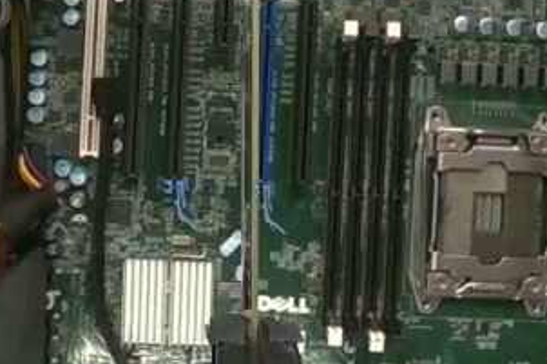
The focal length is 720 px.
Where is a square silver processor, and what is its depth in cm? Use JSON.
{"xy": [488, 183], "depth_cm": 35.2}
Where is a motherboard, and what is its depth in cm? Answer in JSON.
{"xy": [379, 142], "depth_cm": 35.1}
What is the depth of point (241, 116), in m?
0.35
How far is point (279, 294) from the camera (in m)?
0.35
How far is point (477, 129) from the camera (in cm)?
35.0
